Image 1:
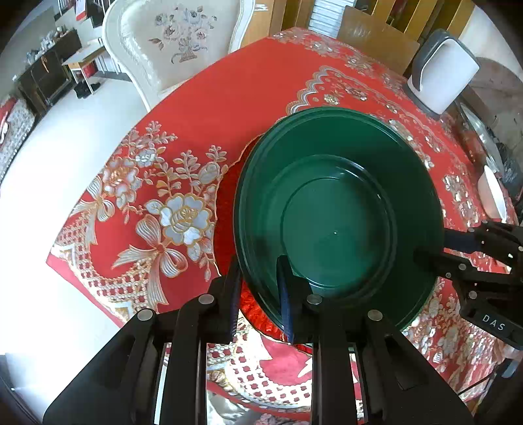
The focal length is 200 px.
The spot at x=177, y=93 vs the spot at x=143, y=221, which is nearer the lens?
spot at x=143, y=221
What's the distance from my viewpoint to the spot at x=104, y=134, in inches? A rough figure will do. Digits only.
44
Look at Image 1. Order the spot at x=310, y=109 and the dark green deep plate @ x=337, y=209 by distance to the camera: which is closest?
spot at x=310, y=109
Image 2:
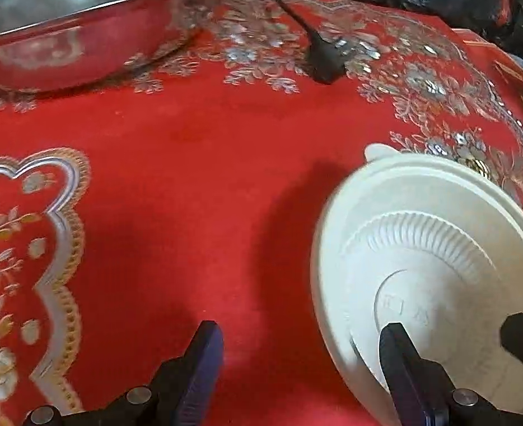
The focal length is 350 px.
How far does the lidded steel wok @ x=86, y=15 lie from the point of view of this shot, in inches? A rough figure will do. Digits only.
6
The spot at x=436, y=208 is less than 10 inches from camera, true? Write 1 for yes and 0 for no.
1
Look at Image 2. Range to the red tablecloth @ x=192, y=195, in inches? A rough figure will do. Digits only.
7
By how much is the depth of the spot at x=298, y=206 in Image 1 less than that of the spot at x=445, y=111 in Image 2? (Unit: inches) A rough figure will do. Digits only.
5
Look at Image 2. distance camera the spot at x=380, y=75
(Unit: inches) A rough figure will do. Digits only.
12
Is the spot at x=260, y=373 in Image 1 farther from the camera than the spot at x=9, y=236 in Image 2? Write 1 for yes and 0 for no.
0
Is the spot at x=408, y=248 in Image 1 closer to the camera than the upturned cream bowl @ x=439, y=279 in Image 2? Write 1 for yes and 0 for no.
1
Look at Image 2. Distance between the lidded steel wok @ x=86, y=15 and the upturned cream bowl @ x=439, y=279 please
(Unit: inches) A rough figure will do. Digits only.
10
